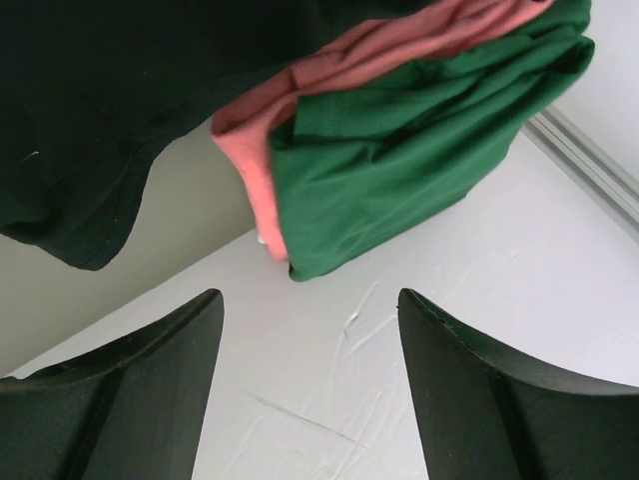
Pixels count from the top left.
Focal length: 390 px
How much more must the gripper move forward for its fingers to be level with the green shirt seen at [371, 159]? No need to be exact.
3 in
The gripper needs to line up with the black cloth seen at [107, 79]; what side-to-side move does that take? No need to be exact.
3 in to the left
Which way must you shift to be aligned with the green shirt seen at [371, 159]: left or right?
right
